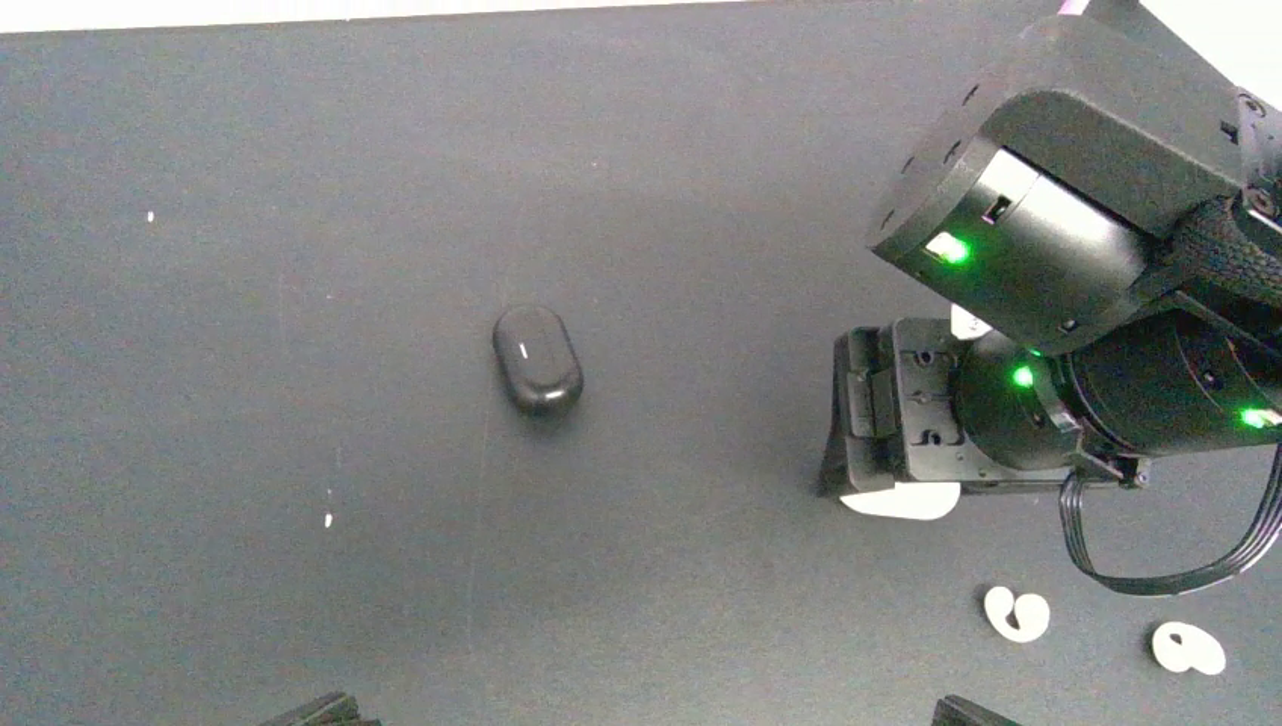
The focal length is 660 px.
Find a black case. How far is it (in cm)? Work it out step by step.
Position in the image: (537, 359)
Opposite edges: (501, 371), (573, 349)
Span in the image = sqrt((573 - 501)**2 + (371 - 349)**2) = 75 px
True span ~ 3.9 cm
Distance from the camera = focal length * true span / span in the image = 660 * 3.9 / 75 = 34.3 cm
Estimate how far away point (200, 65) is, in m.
0.46
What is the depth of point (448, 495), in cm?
31.9
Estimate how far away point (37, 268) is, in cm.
35.7
